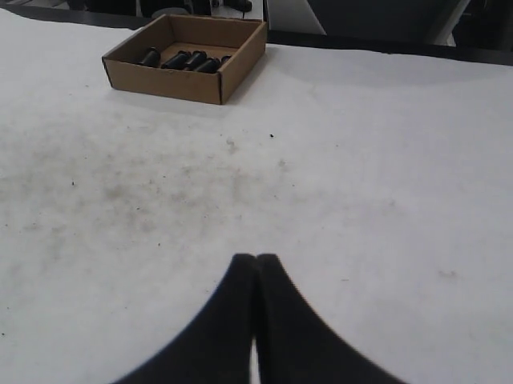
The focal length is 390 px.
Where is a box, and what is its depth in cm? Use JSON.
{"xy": [164, 82], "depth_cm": 45.5}
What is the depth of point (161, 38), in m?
0.557
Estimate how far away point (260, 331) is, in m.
0.101
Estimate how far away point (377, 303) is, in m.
0.252
